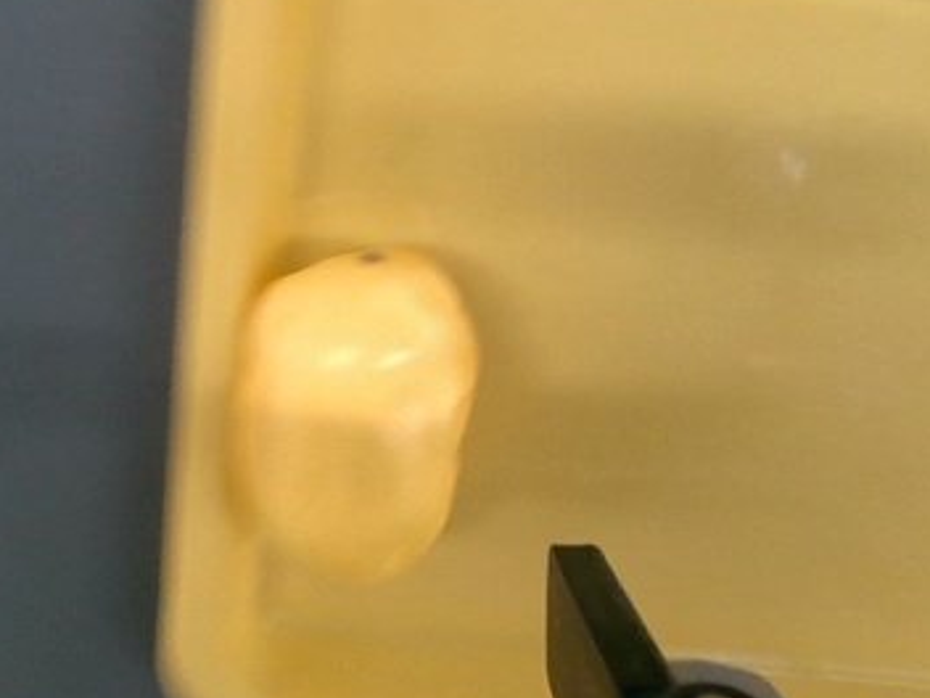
Operator: Given the gripper's current pointing direction, how far ahead of the fingertips is the tray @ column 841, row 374?
[A] 14.0 cm [B] 19.7 cm
Robot: A
Operator: Operator check: the yellow-orange potato left or right of TCP?
[A] left [B] right
Robot: B
Operator: How much left-right adjustment before the fingers are lined up with the tray?
[A] left 16.6 cm [B] right 16.6 cm
Robot: B
Operator: How much approach distance remains between the fingertips and the yellow-orange potato?
[A] 4.3 cm [B] 8.7 cm [C] 3.0 cm [D] 6.1 cm
Robot: B
